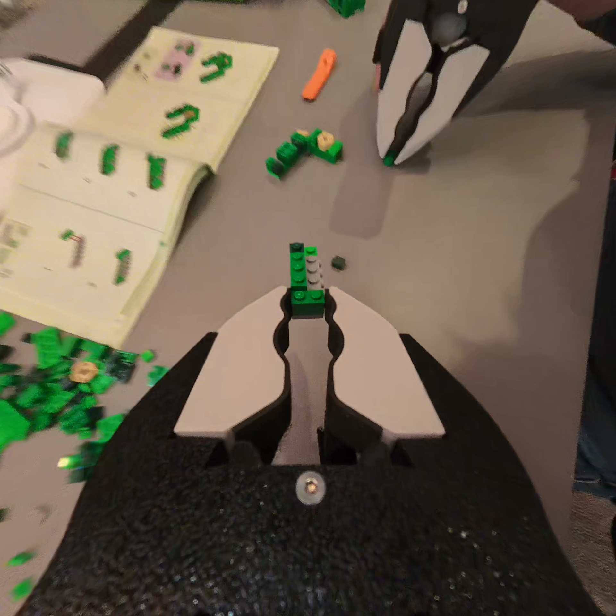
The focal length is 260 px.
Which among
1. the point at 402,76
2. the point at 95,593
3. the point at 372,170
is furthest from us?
the point at 372,170

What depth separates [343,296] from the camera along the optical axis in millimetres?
117

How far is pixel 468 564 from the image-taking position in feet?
0.13

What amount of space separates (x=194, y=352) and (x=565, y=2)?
424 mm

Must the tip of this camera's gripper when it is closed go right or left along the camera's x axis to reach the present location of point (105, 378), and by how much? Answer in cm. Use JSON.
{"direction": "left", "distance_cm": 15.9}

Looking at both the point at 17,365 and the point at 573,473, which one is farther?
the point at 17,365

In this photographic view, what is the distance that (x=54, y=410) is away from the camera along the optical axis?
19.6cm

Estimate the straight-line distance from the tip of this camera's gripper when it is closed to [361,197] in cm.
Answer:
15.7

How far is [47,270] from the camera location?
237 mm

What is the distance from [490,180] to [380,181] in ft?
0.35

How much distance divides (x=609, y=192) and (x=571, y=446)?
0.814 ft

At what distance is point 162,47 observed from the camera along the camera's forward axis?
33.1cm

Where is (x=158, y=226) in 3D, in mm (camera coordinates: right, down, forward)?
(-137, -75, 237)

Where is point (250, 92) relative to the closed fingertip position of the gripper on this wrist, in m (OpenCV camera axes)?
(-0.068, -0.242, 0.157)

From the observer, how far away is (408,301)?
22.0 cm

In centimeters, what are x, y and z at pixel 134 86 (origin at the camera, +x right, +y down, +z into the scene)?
(-20.9, -26.6, 31.1)

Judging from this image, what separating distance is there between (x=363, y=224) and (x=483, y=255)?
0.11m

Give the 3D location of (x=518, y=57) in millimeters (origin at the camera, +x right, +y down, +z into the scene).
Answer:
(249, -296, 305)

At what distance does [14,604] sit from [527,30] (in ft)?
2.35

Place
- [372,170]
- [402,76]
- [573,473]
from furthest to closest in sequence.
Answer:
1. [372,170]
2. [402,76]
3. [573,473]

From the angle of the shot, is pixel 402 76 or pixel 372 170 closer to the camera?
pixel 402 76

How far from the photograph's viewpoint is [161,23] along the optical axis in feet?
1.15

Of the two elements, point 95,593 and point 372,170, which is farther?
point 372,170

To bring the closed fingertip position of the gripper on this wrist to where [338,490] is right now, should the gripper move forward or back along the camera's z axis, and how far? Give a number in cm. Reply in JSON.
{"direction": "back", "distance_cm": 9.5}

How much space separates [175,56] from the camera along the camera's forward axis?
1.068ft

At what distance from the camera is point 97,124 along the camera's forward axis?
11.48 inches

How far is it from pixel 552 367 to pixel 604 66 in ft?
1.21
